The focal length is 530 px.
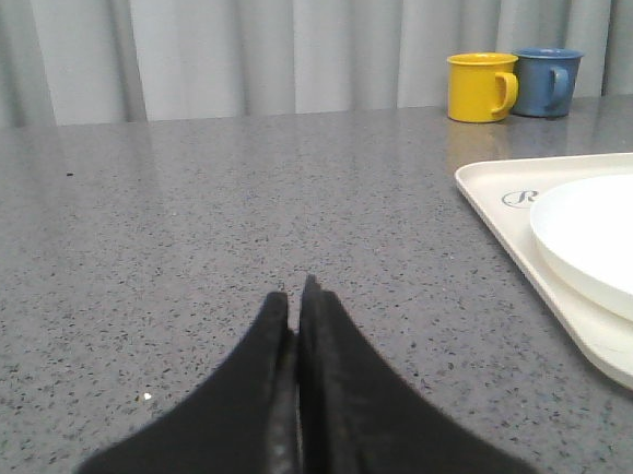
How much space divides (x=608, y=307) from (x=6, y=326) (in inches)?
11.91

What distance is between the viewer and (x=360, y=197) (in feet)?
1.393

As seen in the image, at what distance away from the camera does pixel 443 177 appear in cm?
45.7

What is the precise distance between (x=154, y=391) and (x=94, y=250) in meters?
0.161

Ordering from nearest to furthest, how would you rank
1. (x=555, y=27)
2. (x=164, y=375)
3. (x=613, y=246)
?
(x=164, y=375), (x=613, y=246), (x=555, y=27)

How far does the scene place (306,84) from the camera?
27.14 inches

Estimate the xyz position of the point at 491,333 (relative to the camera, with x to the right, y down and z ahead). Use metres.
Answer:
(0.082, 0.045, 0.259)

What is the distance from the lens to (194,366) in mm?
247

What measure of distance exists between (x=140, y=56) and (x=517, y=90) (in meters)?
0.460

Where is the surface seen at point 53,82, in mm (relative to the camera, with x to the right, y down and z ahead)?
(-337, -198, 673)

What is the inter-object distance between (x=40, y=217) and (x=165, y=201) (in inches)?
3.75

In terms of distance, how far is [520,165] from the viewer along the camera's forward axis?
0.441 metres

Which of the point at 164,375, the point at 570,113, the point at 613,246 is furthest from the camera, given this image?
the point at 570,113

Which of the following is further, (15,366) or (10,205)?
(10,205)

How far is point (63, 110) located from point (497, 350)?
25.22 inches

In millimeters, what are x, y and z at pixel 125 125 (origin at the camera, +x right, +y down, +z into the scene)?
(-256, -150, 706)

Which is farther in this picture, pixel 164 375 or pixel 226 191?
pixel 226 191

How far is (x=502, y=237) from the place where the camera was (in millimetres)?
325

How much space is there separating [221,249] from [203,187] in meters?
0.130

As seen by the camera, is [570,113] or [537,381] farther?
[570,113]

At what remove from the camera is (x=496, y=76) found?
582 millimetres

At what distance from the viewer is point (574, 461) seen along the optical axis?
193mm

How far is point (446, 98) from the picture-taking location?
70.8 centimetres
